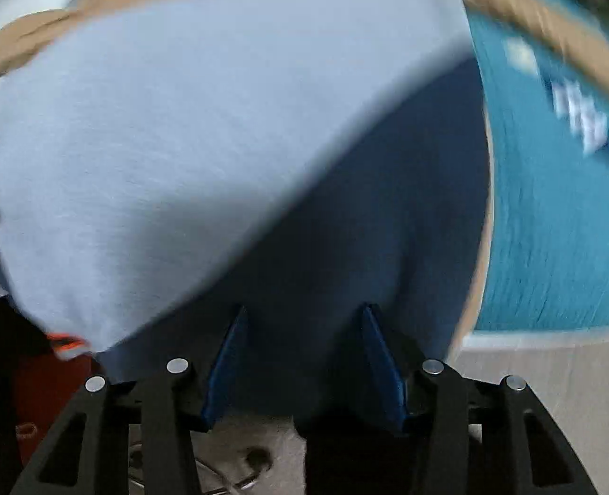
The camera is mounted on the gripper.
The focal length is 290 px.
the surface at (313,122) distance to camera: 11 cm
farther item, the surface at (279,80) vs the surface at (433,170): the surface at (279,80)
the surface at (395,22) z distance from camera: 11 cm
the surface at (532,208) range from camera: 14 cm
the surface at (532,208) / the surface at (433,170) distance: 10 cm
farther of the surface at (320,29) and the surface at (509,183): the surface at (509,183)
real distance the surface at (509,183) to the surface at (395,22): 11 cm
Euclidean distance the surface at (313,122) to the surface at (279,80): 3 cm
